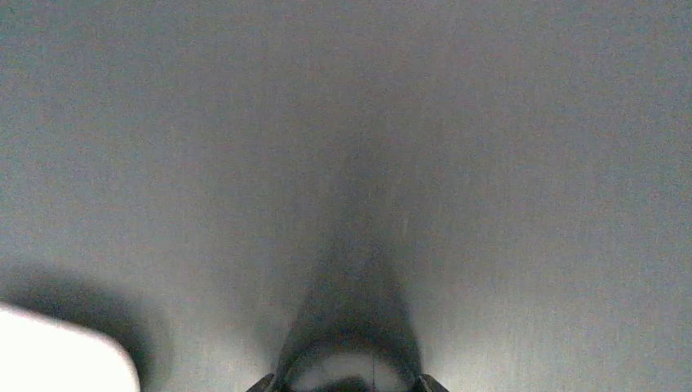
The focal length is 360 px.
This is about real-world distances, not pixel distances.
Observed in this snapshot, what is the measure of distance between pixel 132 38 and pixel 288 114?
51 millimetres

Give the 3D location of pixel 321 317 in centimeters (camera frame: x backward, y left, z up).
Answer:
(-10.7, 0.8, -3.6)

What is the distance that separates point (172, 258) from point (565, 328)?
120 millimetres

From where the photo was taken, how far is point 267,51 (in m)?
0.10

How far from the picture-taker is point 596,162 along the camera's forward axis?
0.335ft

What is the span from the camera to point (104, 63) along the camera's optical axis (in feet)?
0.34

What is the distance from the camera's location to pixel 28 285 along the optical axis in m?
0.11

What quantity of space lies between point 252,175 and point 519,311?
89mm

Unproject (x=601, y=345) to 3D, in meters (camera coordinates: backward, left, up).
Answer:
(-0.106, -0.076, -0.044)

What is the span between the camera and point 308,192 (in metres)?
0.10

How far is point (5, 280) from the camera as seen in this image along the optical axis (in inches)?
4.31

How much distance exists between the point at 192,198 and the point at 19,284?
0.06 m

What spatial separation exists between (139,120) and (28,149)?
0.04 m

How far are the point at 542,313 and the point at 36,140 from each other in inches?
6.34

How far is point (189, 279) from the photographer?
0.11m

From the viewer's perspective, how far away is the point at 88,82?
0.10m

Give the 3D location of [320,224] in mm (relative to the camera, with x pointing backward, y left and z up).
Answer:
(-106, 9, -8)

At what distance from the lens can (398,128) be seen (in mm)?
103
